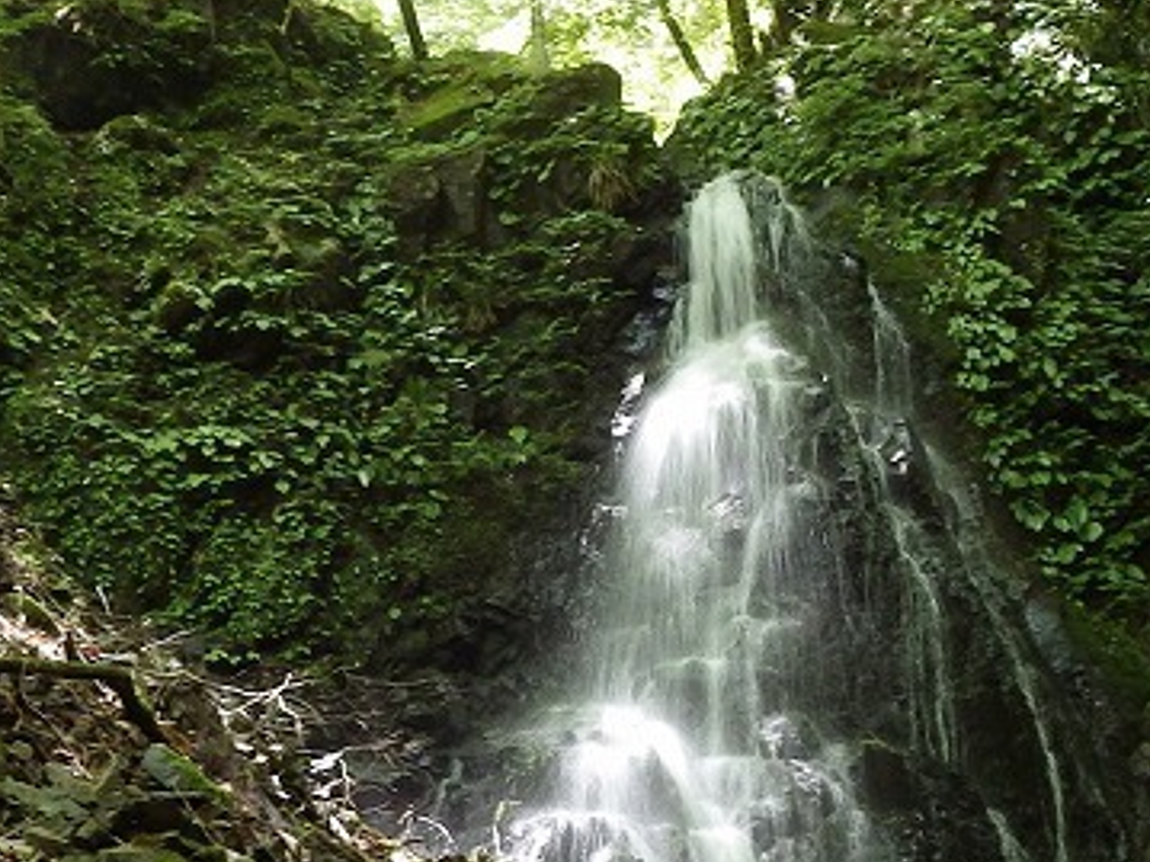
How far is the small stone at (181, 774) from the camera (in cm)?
418.0
